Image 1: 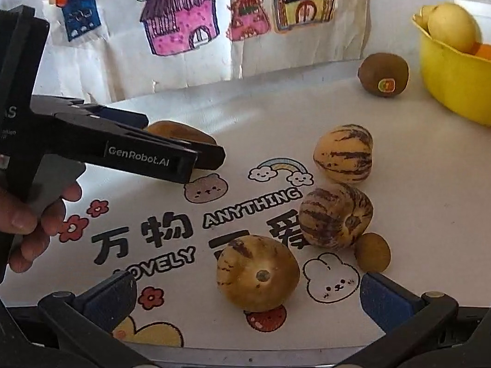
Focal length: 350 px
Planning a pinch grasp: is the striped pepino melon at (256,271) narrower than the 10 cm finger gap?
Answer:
Yes
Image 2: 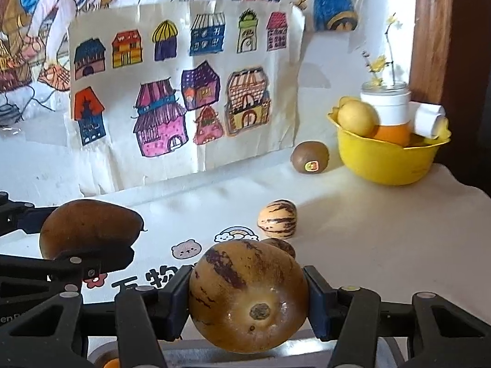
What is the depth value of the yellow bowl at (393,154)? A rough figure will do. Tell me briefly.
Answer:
49 cm from the camera.
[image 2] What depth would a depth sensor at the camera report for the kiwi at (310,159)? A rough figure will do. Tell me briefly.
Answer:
Approximately 57 cm.
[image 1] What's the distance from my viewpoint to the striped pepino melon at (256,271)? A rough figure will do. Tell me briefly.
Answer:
Close to 20 cm.
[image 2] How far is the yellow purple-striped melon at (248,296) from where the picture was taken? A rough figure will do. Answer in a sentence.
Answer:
That's 11 cm.
